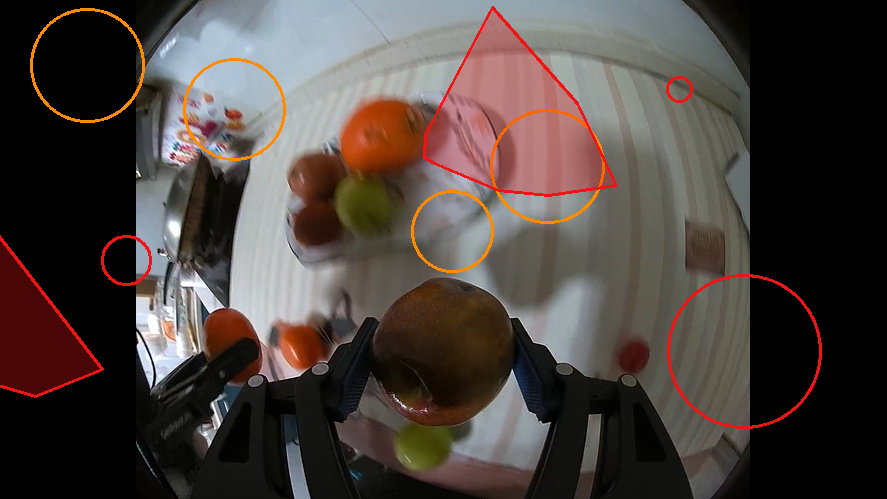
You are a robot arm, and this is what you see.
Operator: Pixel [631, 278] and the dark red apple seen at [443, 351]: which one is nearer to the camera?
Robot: the dark red apple seen at [443, 351]
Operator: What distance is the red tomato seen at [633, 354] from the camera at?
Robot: 143 mm
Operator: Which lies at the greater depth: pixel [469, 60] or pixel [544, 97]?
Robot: pixel [469, 60]
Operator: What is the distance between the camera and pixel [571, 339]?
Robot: 174 mm
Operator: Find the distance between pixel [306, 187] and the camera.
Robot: 218 mm
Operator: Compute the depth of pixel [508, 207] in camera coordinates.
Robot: 202 mm
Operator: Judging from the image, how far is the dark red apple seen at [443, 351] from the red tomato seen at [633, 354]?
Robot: 186 mm
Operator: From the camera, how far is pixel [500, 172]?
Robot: 206 mm
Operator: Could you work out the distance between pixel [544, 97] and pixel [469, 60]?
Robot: 117 mm
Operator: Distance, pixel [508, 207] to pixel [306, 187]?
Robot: 208 mm
